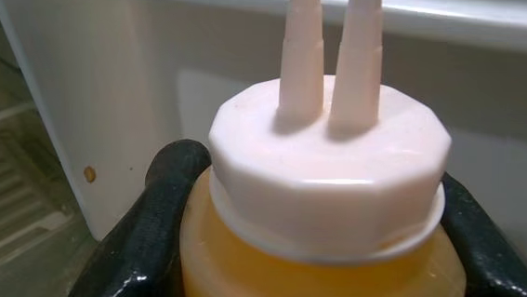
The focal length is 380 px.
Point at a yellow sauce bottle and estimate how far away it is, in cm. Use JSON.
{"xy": [304, 143], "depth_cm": 5.8}
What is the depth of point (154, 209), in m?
0.064
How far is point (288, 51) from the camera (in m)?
0.060
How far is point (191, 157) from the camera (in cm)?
7.7
